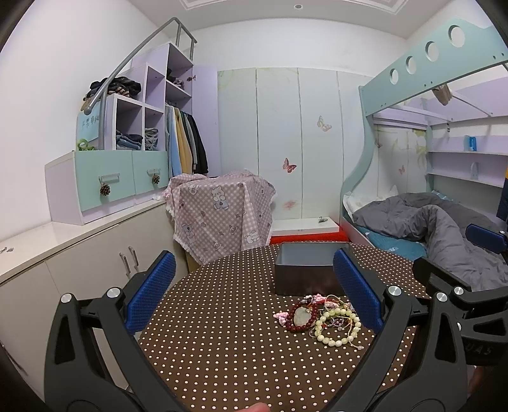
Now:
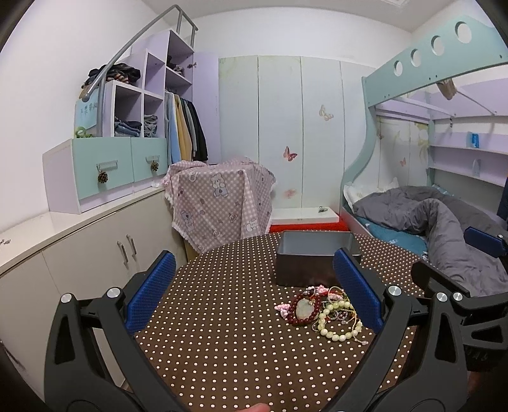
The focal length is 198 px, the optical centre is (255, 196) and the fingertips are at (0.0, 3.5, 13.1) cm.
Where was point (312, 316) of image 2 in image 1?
[309, 323]
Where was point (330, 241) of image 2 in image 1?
[329, 251]
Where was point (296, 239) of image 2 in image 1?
[293, 249]
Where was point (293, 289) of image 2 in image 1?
[291, 298]
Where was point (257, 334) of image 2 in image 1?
[257, 341]
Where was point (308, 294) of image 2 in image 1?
[306, 303]
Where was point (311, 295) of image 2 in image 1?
[309, 304]
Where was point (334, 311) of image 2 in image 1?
[330, 318]
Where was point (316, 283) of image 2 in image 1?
[313, 292]
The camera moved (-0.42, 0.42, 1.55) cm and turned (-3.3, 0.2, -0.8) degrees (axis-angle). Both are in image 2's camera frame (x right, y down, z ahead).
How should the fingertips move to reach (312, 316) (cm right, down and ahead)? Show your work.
In image 1: (309, 323)
Lens distortion: too large to triangulate
Depth by eye ≈ 21.9 cm
Right of the camera ≈ 7.6 cm
Down from the camera ≈ 16.1 cm
Offset = (right, down, depth) - fingertips = (7.6, 16.1, 21.9) - (0.0, 3.5, 13.1) = (7.6, 12.6, 8.8) cm
Between the fingers? no
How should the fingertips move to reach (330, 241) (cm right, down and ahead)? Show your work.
In image 1: (329, 251)
Lens distortion: small
Without the rotation = (329, 251) rotated by (3.3, -0.2, 0.8) degrees = (326, 240)
Disparity in x = 326 - 330 = -4 px, too small to triangulate
Depth by eye ≈ 32.1 cm
Right of the camera ≈ 13.2 cm
Down from the camera ≈ 8.0 cm
Offset = (right, down, depth) - fingertips = (13.2, 8.0, 32.1) - (0.0, 3.5, 13.1) = (13.2, 4.5, 19.0) cm
Between the fingers? no
